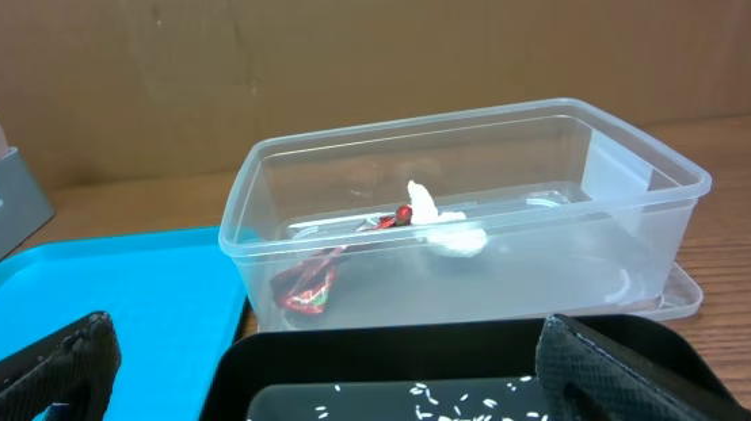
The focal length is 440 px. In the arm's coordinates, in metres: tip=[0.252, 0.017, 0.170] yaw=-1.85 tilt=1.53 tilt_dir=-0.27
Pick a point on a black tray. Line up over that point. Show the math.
Black tray: at (433, 353)
Spot straight below the gripper: below the image
Error right in the image ≈ 0.043 m
Error up in the image ≈ 0.129 m
Image right, in the arm's axes = (cos(yaw), sin(yaw)) = (cos(-1.85), sin(-1.85)) = (-0.276, -0.961)
Image up, in the arm's axes = (-sin(yaw), cos(yaw)) = (0.961, -0.276)
Move = error right × image right + error up × image up = 0.043 × (-0.276, -0.961) + 0.129 × (0.961, -0.276) = (0.112, -0.077) m
Goal = tip + move = (0.252, 0.017) + (0.112, -0.077) = (0.364, -0.060) m
Distance to move = √(0.112² + (-0.077)²) = 0.136 m
Already lined up (within 0.02 m)? 0.136 ≥ 0.02, so no
